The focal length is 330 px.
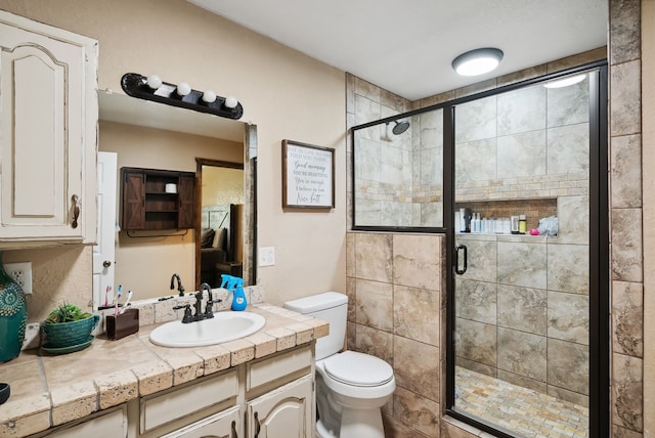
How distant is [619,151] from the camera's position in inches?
54.1

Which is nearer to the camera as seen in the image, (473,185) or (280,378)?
(280,378)

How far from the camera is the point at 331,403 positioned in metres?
2.03

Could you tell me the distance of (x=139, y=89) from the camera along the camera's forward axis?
61.6 inches

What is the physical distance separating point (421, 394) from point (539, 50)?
244 centimetres

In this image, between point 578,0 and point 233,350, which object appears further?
point 578,0

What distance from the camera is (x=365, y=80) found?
9.04 feet

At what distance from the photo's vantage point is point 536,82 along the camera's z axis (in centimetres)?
167

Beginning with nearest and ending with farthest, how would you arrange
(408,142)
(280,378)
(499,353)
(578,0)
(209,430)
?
1. (209,430)
2. (280,378)
3. (578,0)
4. (499,353)
5. (408,142)

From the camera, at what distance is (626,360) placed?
4.44 ft

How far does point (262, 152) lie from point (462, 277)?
2.02 meters

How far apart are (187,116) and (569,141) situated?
2.57m

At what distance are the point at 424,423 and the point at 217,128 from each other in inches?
85.9

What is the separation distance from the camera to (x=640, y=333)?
133 centimetres

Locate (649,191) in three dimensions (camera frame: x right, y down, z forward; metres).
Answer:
(1.26, -0.11, 1.30)

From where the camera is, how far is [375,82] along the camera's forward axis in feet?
9.21

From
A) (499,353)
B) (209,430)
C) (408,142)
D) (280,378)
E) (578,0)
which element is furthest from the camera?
(408,142)

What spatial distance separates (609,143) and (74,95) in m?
2.12

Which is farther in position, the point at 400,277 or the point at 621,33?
the point at 400,277

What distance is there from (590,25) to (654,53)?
36.3 inches

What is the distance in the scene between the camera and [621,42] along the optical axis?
1.36 metres

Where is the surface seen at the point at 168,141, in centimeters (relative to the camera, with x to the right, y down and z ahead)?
(-81, -39, 169)

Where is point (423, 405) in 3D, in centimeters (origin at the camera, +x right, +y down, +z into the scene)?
(60, 118, 209)
